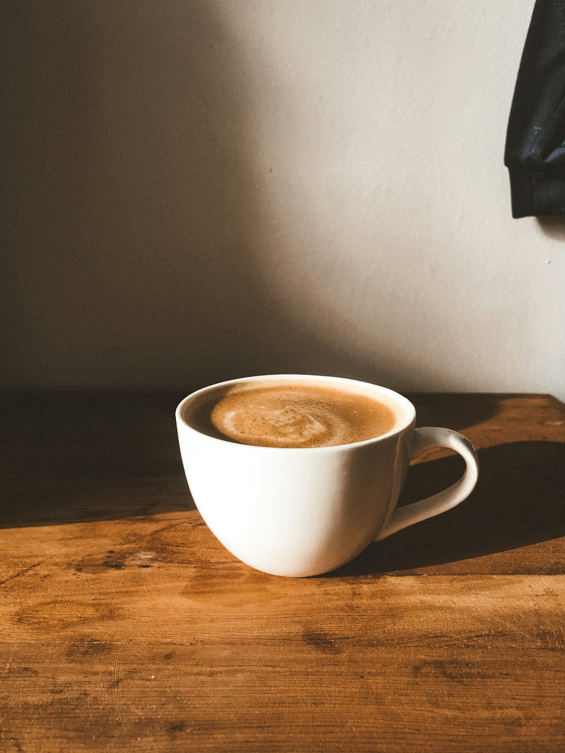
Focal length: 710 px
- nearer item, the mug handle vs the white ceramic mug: white ceramic mug
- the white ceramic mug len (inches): 4
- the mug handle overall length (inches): 2
